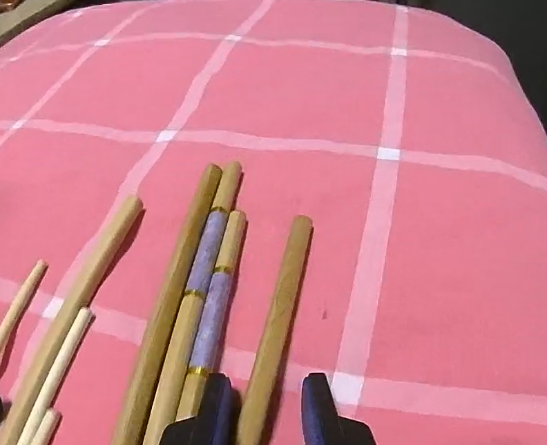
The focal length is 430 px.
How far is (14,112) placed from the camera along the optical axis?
238mm

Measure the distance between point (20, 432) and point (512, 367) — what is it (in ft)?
0.53

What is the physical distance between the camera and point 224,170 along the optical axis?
7.02 inches

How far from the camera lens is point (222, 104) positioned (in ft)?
0.71

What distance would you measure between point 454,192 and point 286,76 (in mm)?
116

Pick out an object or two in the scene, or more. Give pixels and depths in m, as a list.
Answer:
- thick tan chopstick [275, 314]: 0.129 m

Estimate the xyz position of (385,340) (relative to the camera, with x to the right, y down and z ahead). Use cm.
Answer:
(3.5, 3.6, 12.7)

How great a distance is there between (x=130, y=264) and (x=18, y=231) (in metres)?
0.07

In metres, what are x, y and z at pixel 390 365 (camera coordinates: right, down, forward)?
(0.036, 0.043, 0.121)

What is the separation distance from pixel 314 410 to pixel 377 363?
33 mm

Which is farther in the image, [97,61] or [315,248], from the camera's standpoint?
[97,61]

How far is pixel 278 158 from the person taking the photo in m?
0.18

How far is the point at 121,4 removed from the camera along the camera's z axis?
1.199ft

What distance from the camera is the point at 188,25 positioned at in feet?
0.95

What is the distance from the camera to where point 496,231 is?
150mm

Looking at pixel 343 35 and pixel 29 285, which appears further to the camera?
pixel 343 35

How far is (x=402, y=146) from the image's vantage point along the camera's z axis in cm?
18.3

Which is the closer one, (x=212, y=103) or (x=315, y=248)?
(x=315, y=248)
